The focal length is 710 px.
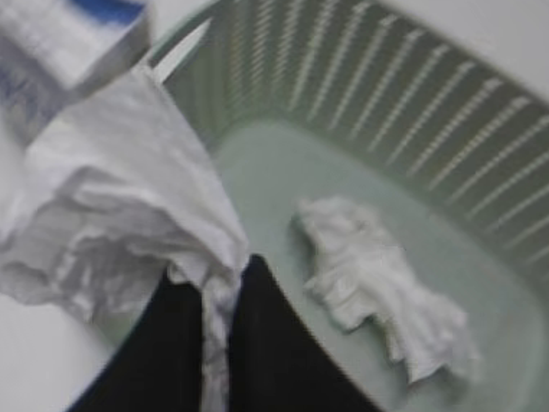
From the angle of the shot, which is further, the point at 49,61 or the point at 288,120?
the point at 288,120

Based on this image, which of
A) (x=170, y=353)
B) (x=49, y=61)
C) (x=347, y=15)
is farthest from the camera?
(x=347, y=15)

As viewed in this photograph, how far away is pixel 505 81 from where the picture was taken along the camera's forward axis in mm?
262

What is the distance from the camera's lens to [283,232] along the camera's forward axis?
0.328 m

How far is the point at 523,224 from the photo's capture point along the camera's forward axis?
316 mm

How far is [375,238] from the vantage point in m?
0.320

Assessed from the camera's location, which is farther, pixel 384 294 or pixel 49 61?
pixel 384 294

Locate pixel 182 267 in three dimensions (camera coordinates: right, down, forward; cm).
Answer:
(-1.5, 1.0, 11.2)

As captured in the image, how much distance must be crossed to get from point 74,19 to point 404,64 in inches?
5.31

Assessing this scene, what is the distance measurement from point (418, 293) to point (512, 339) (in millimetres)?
50

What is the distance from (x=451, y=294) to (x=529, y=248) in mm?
39

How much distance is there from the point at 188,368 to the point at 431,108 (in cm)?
23.0

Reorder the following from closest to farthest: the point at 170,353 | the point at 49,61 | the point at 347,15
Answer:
the point at 170,353 < the point at 49,61 < the point at 347,15

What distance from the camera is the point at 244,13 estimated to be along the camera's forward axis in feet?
0.899

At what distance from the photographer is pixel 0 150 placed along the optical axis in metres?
0.321

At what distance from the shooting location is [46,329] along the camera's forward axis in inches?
11.73

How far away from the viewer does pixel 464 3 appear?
382 mm

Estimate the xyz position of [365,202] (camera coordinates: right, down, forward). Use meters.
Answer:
(0.042, -0.002, 0.335)

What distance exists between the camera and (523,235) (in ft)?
1.049

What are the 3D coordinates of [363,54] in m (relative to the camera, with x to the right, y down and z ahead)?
(0.036, -0.062, 0.287)

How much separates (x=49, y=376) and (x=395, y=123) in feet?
0.598

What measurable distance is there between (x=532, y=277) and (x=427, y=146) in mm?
77

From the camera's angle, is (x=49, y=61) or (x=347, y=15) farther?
(x=347, y=15)
